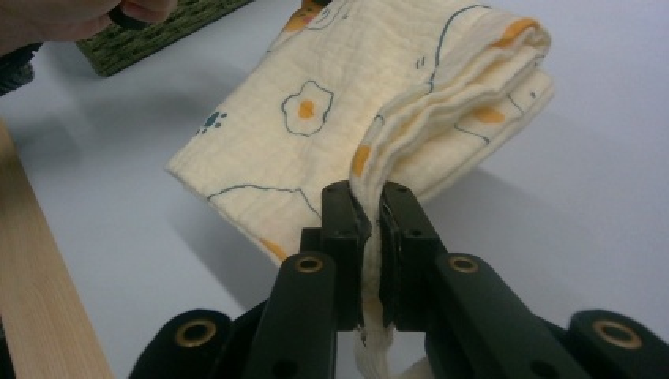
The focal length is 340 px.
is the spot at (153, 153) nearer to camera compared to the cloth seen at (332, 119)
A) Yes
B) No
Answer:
B
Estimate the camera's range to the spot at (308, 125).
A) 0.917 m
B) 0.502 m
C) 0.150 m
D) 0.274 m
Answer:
C
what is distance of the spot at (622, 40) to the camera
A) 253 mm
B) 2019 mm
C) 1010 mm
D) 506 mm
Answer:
A
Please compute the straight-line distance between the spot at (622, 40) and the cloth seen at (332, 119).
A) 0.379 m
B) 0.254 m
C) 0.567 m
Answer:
B
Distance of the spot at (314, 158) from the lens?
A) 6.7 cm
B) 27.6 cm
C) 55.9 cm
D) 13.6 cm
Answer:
D
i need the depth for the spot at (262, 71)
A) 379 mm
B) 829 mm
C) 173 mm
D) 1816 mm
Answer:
C
